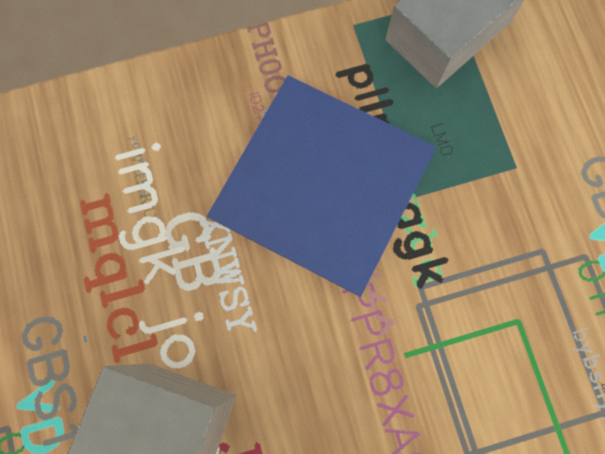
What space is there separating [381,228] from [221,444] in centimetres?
11.5

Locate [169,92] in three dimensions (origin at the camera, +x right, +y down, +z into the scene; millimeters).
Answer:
(-64, -64, 281)

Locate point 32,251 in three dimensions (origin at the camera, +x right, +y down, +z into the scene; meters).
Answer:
(-0.122, 0.011, 0.265)

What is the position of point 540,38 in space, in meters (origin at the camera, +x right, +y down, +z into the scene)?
(0.115, -0.092, 0.285)

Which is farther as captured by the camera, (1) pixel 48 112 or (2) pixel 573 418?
(1) pixel 48 112

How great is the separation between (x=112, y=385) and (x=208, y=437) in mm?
37

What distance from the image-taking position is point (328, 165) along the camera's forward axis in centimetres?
27.0

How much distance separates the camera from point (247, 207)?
26.6cm

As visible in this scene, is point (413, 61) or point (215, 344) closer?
point (215, 344)

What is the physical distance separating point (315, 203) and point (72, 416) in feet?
0.456

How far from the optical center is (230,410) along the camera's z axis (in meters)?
0.243

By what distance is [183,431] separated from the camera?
19.1 centimetres

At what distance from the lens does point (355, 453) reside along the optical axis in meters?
0.246

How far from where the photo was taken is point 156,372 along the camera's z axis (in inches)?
9.09

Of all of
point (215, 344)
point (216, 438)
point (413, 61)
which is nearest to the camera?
point (216, 438)

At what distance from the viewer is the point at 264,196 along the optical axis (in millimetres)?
267

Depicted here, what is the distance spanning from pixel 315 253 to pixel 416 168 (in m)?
0.061

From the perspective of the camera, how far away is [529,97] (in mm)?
279

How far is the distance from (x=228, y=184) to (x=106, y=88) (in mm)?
78

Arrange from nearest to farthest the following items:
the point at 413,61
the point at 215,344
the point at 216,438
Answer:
the point at 216,438
the point at 215,344
the point at 413,61

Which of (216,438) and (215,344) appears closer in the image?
(216,438)

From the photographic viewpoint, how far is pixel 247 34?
287 mm

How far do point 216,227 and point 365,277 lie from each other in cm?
7.1
